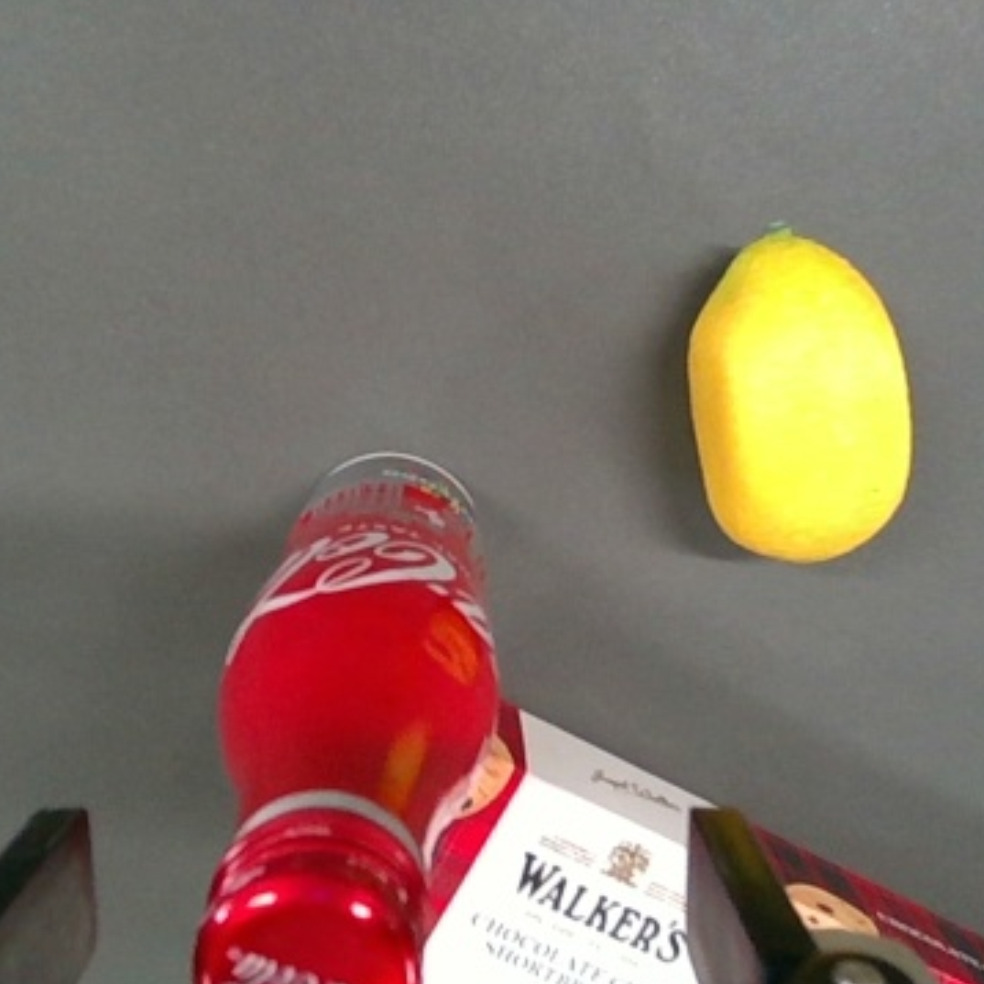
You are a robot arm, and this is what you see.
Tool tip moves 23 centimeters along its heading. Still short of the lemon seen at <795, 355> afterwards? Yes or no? no
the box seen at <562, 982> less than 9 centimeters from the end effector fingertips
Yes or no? no
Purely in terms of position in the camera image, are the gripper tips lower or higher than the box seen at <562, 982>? The gripper tips are higher in the camera image.
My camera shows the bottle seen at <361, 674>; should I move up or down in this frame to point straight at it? Go up.
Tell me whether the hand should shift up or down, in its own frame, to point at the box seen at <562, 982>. For pointing at the box seen at <562, 982>, the required vertical shift in the gripper's own frame is down.
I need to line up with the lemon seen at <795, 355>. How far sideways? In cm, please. For the lemon seen at <795, 355>: 9.2 centimeters to the right.
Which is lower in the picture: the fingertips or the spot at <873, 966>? The spot at <873, 966> is lower in the picture.
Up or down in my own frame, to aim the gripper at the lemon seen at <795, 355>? To aim directly at the lemon seen at <795, 355>, the end effector must shift, in its own frame, up.
